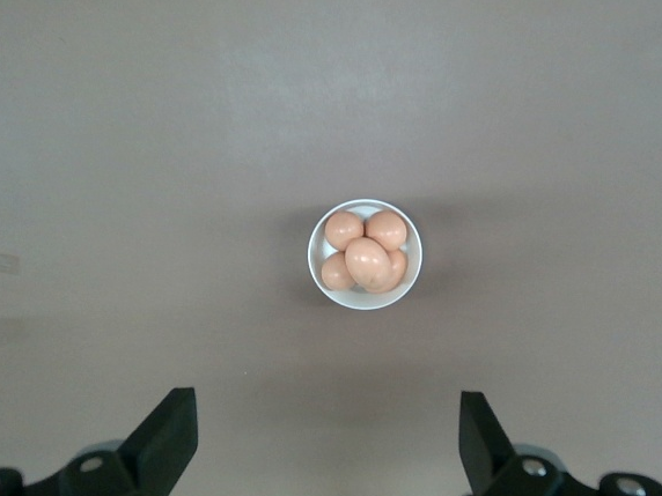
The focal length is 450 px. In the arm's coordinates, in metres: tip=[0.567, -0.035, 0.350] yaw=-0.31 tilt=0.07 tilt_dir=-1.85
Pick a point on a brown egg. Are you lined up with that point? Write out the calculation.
Brown egg: at (344, 227)
Spot straight below the gripper: (347, 244)
Error right in the image ≈ -0.003 m
Error up in the image ≈ 0.016 m
Image right, in the arm's axes = (cos(yaw), sin(yaw)) = (cos(-0.31), sin(-0.31)) = (0.952, -0.305)
Image up, in the arm's axes = (-sin(yaw), cos(yaw)) = (0.305, 0.952)
Move = error right · image right + error up · image up = -0.003 · (0.952, -0.305) + 0.016 · (0.305, 0.952) = (0.002, 0.016) m
Goal = tip + move = (0.567, -0.035) + (0.002, 0.016) = (0.569, -0.019) m
Length of the move = √(0.002² + 0.016²) = 0.016 m
Lined up (within 0.02 m)? 0.016 < 0.02, so yes
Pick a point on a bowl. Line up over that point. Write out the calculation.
Bowl: at (354, 298)
Spot straight below the gripper: (347, 244)
Error right in the image ≈ 0.006 m
Error up in the image ≈ -0.065 m
Image right, in the arm's axes = (cos(yaw), sin(yaw)) = (cos(-0.31), sin(-0.31)) = (0.952, -0.305)
Image up, in the arm's axes = (-sin(yaw), cos(yaw)) = (0.305, 0.952)
Move = error right · image right + error up · image up = 0.006 · (0.952, -0.305) + (-0.065) · (0.305, 0.952) = (-0.014, -0.064) m
Goal = tip + move = (0.567, -0.035) + (-0.014, -0.064) = (0.553, -0.099) m
Length of the move = √((-0.014)² + (-0.064)²) = 0.066 m
Lined up to begin with (within 0.02 m)? 0.066 ≥ 0.02, so no
